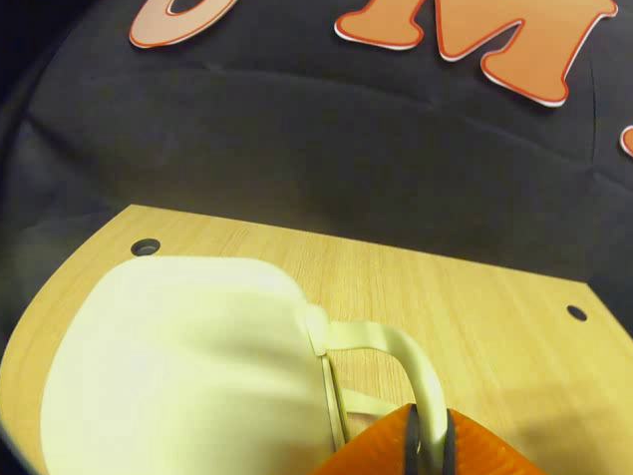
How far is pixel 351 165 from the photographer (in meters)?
0.542

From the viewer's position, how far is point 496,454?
0.070m

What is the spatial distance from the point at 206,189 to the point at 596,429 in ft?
2.752

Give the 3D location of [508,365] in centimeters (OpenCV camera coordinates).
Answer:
(28.5, 22.6, 38.7)

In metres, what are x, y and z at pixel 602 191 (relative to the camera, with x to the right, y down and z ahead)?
(0.532, -0.128, 0.427)

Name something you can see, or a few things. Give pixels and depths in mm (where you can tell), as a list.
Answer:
- wooden table [493, 308]: 511 mm
- small cream suitcase [184, 388]

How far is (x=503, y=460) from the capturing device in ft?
0.214

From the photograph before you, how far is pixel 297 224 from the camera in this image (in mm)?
651

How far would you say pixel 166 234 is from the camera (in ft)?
2.130

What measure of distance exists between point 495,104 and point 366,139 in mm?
224

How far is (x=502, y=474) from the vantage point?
58 mm

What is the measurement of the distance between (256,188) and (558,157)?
57.1 centimetres

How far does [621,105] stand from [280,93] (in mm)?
611

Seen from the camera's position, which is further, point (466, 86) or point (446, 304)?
point (446, 304)

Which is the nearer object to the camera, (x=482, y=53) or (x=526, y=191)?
(x=482, y=53)

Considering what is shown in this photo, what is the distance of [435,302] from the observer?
0.524 metres

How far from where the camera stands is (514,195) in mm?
514

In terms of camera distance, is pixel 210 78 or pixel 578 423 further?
pixel 210 78
